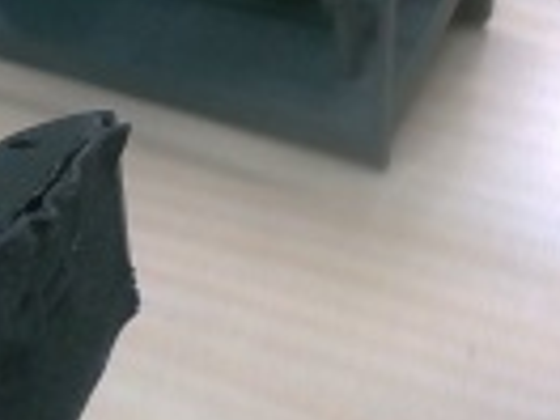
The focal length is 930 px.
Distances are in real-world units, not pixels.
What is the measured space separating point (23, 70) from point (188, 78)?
0.069 meters

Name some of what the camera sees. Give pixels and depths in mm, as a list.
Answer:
- basket (133,6): 312 mm

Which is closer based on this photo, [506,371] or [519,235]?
[506,371]

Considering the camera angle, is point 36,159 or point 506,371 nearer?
point 36,159

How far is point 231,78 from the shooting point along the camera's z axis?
28.4 cm

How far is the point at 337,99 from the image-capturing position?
270 mm

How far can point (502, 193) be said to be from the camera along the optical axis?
258 millimetres

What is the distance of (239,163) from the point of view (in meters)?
0.276

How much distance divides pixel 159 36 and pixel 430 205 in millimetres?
108

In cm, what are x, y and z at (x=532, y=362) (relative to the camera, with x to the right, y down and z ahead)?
(5.9, 3.5, 21.3)

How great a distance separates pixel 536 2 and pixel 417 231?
0.457ft

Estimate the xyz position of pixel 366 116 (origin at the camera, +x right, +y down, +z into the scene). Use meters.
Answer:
(0.026, -0.027, 0.264)

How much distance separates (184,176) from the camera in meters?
0.274

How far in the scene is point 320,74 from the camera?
27.7 cm

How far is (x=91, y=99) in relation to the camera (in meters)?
0.308

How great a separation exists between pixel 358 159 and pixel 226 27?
0.065 metres

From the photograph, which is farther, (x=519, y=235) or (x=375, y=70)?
(x=375, y=70)

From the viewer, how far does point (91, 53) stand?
0.305m
